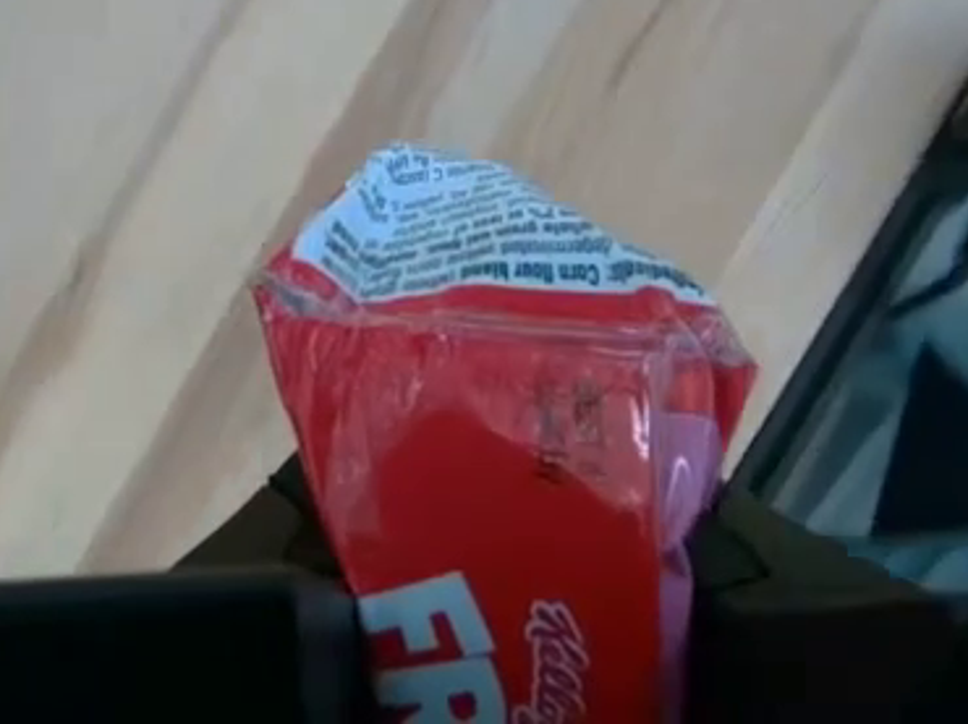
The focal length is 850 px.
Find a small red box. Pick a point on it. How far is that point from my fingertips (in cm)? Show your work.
Where the fingertips would meet: pixel (472, 410), depth ≈ 11.0 cm
Small red box: pixel (506, 448), depth ≈ 6.3 cm
Ahead = object depth - fingertip depth = 6.3 - 11.0 = -4.7 cm
Right of the fingertips ≈ -0.2 cm
Down from the fingertips ≈ -0.5 cm
Total distance = sqrt(ahead^2 + right^2 + down^2) = sqrt((-4.7)^2 + (-0.2)^2 + (-0.5)^2) = 4.7 cm
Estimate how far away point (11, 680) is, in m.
0.036
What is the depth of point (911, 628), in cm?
3.8
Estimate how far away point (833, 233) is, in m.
0.298
